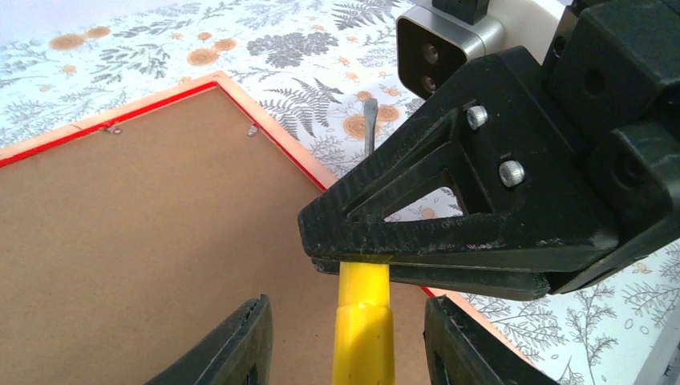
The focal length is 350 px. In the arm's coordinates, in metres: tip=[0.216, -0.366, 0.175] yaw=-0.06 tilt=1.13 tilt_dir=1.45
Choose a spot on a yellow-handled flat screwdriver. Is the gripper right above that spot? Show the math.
Yellow-handled flat screwdriver: pixel (362, 321)
Where the gripper would land: (348, 317)
Offset right in the picture: about 0.004 m
Offset up in the picture: about -0.002 m
Picture right, in the arm's axes = (cos(yaw), sin(yaw)) = (cos(-0.06), sin(-0.06)) = (0.998, -0.060)
Picture up, in the arm's axes = (-sin(yaw), cos(yaw)) = (0.060, 0.998)
Move = offset right * picture right + offset up * picture up = 0.004 * (0.998, -0.060) + (-0.002) * (0.060, 0.998) = (0.004, -0.002) m
Target = tip + move = (0.216, -0.366) + (0.004, -0.002) = (0.220, -0.368) m
Length of the move = sqrt(0.004^2 + (-0.002)^2) = 0.004 m
Lined up (within 0.02 m)? 0.004 < 0.02, so yes
